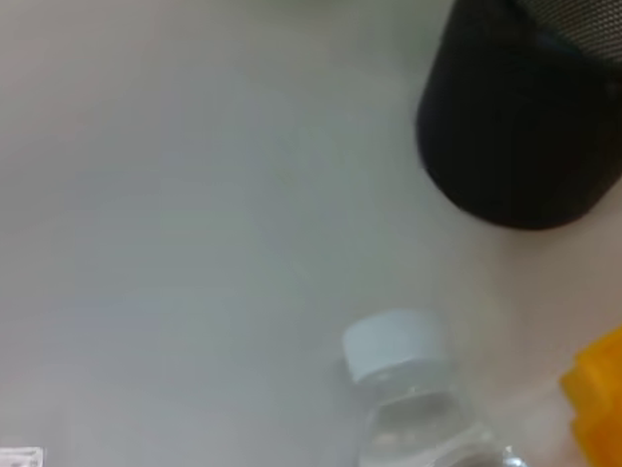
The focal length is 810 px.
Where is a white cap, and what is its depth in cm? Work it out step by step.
Pixel: (399, 336)
Edge pixels: (386, 311), (399, 364)
Apparent size = √((399 - 386)² + (364 - 311)²) = 55 px
Actual size ≈ 1.6 cm
Depth = focal length × actual size / apparent size = 810 × 1.6 / 55 = 23.6 cm
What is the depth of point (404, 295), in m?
0.286
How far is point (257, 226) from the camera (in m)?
0.290
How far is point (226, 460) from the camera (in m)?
0.261
